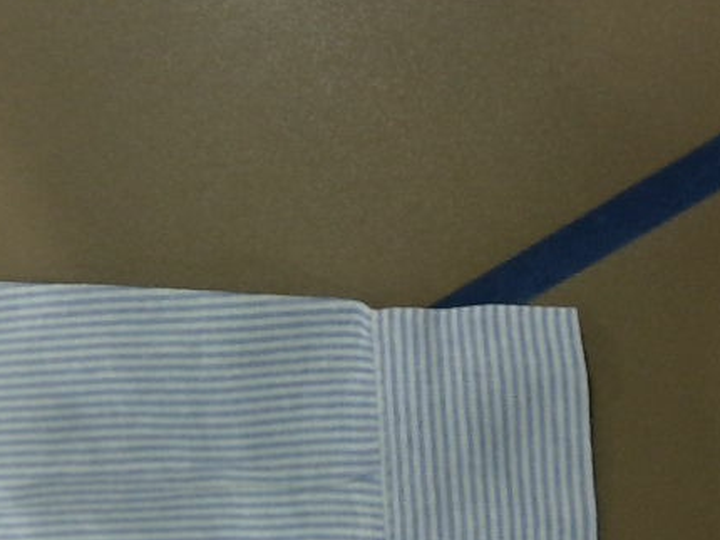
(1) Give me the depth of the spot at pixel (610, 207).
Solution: 6.4 in
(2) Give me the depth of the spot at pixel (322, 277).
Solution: 6.9 in
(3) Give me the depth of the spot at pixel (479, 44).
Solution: 6.7 in
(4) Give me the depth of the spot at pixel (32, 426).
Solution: 7.1 in
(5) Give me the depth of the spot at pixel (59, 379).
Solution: 7.1 in
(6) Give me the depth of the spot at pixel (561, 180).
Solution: 6.5 in
